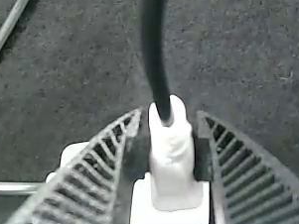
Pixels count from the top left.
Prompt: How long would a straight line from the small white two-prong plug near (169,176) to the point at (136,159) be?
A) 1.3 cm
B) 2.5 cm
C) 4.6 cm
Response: A) 1.3 cm

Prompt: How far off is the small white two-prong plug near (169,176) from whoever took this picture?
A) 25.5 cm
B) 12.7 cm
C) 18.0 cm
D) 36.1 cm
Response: B) 12.7 cm

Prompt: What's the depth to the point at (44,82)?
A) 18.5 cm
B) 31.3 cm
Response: A) 18.5 cm

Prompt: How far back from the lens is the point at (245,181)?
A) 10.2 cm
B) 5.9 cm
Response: A) 10.2 cm

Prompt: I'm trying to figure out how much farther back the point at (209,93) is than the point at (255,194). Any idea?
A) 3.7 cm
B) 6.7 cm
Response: B) 6.7 cm

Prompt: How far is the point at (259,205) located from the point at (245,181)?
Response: 0.8 cm

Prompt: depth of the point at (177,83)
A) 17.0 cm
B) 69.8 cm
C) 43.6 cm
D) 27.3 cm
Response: A) 17.0 cm

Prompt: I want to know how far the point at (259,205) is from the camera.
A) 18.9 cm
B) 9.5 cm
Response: B) 9.5 cm

